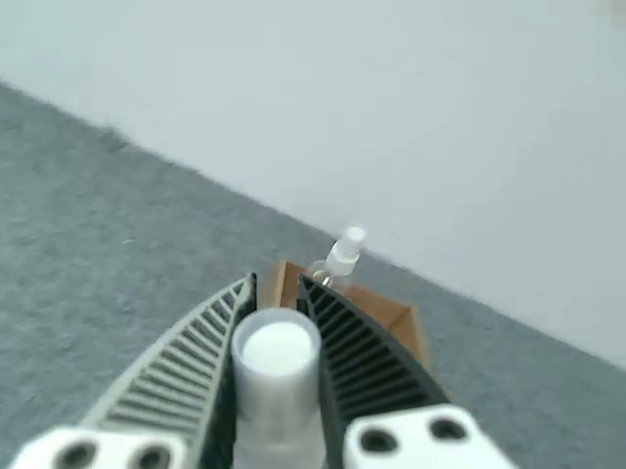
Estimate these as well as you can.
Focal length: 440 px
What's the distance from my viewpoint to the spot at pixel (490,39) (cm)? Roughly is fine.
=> It's roughly 47 centimetres from the lens.
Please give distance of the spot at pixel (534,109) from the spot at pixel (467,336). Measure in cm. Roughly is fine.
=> Estimated: 31 centimetres.
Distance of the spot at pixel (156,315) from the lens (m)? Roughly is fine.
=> It's about 0.43 metres away.
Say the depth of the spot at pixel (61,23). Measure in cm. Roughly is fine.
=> About 54 centimetres from the camera.
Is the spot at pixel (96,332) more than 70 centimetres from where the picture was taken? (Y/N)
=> N
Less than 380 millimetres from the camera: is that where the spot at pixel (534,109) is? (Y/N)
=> N
